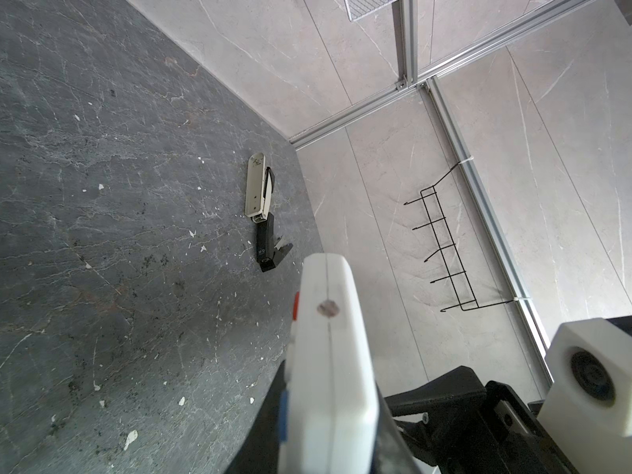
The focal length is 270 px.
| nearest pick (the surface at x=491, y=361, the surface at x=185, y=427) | the surface at x=185, y=427 |
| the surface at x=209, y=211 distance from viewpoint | 16.1 in |
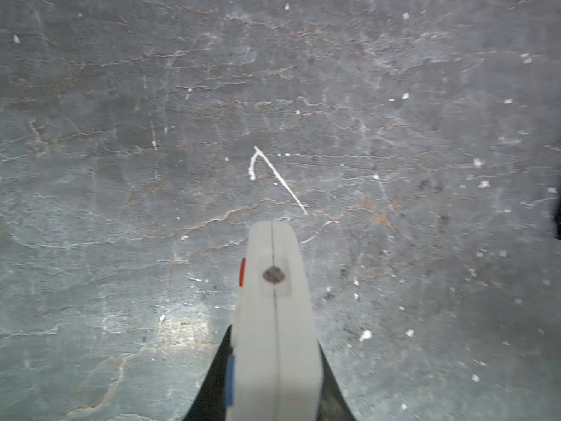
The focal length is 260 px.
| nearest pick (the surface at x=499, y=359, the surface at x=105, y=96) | the surface at x=105, y=96 |
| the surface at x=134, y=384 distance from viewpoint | 7.9 in |
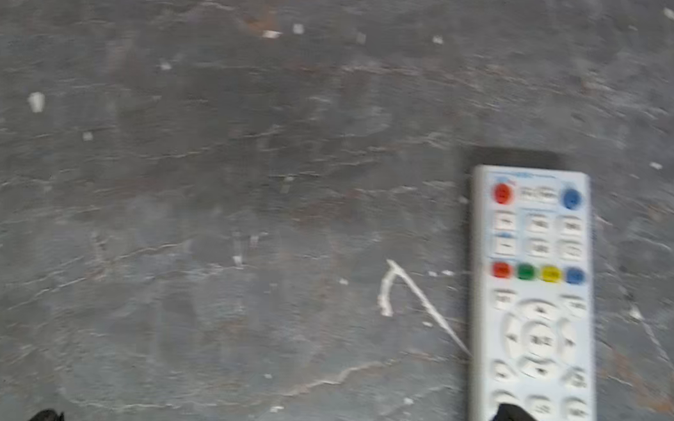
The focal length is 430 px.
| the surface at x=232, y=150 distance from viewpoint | 8.5 in |
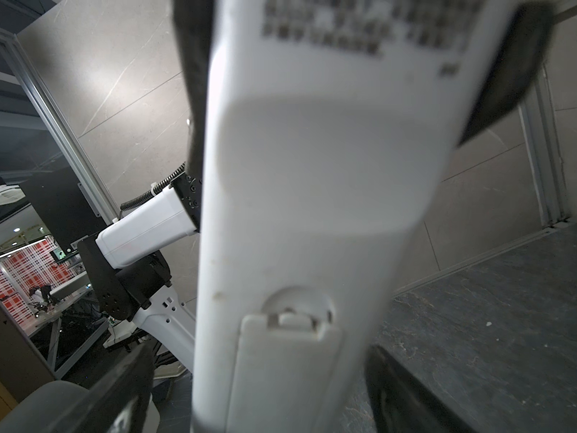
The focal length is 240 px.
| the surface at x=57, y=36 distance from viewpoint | 22.0 in |
